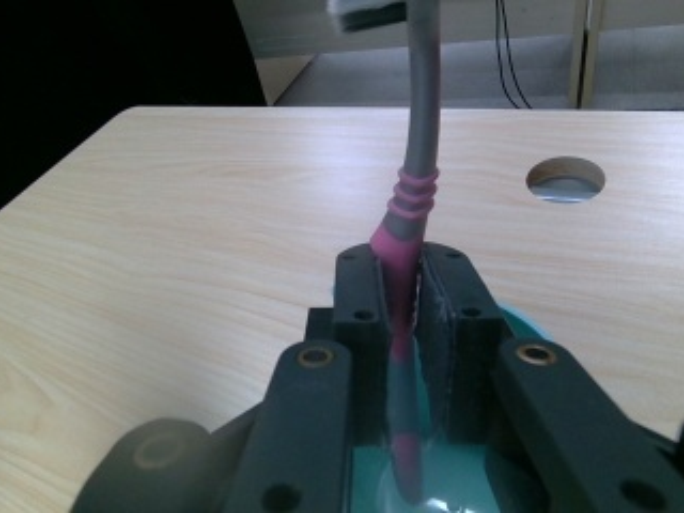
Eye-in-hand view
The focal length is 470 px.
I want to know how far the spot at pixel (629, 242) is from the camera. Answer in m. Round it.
0.27 m.
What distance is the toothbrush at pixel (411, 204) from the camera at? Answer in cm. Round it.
9 cm.
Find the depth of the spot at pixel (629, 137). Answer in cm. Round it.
32 cm.
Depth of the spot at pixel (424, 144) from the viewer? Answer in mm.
91 mm.
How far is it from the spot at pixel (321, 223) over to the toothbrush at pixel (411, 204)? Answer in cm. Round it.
26 cm.
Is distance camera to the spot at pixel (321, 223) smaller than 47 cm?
Yep.
